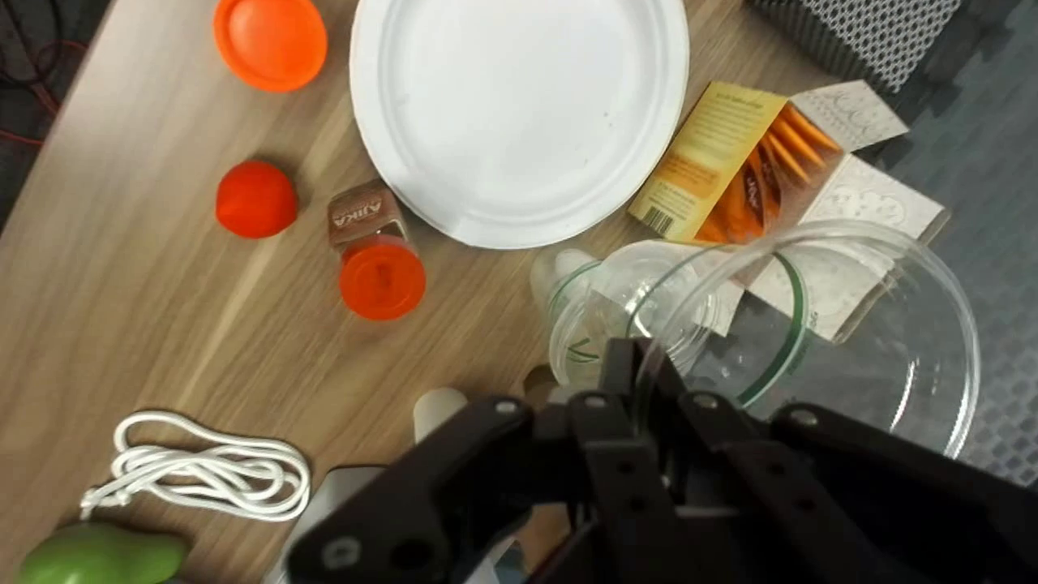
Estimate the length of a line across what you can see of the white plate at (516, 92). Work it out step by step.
Real size: about 21.3 cm
Edges: (358, 124), (675, 124)
Size in pixels = 675 - 358 = 317 px
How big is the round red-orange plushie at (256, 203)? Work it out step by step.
Real size: about 4.4 cm
Edges: (256, 161), (256, 238)
Size in pixels = 238 - 161 = 77 px
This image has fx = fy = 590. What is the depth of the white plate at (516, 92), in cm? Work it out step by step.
Depth = focal length * real size / size in pixels = 590 * 21.3 / 317 = 39.6 cm
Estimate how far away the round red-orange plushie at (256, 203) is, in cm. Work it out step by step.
Depth = focal length * real size / size in pixels = 590 * 4.4 / 77 = 33.7 cm
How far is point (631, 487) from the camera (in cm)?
9.2
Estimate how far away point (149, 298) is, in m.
0.38
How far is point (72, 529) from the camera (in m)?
0.42
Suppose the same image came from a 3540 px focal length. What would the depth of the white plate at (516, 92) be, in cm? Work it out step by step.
Depth = focal length * real size / size in pixels = 3540 * 21.3 / 317 = 237.9 cm
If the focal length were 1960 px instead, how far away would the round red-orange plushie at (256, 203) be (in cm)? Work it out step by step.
Depth = focal length * real size / size in pixels = 1960 * 4.4 / 77 = 112.0 cm
